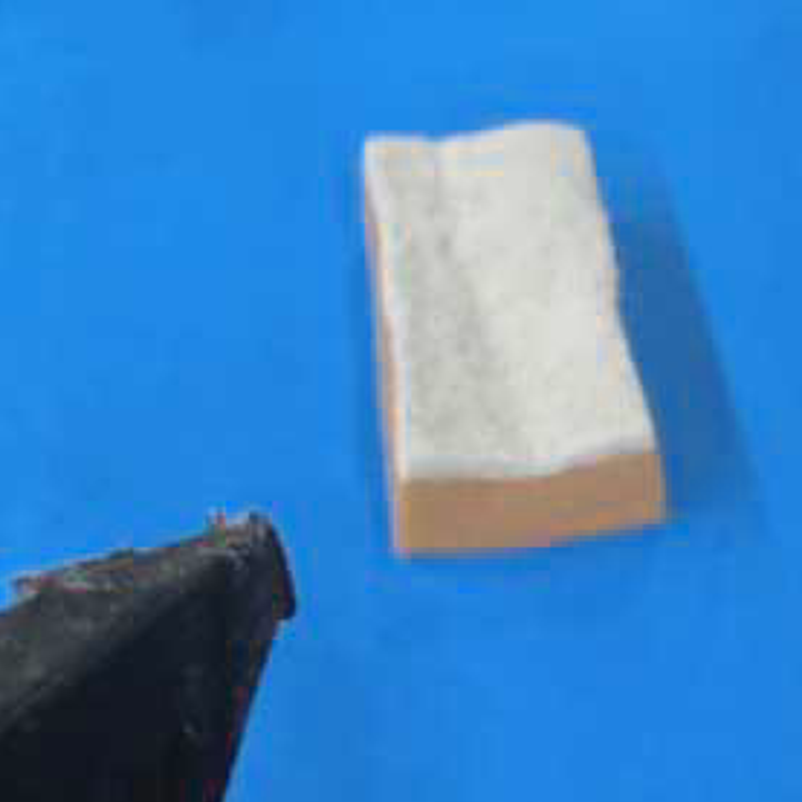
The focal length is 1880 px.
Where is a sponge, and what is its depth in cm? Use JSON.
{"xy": [511, 389], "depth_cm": 40.7}
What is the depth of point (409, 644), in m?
0.397
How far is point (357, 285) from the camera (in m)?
0.464
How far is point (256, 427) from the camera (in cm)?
43.5
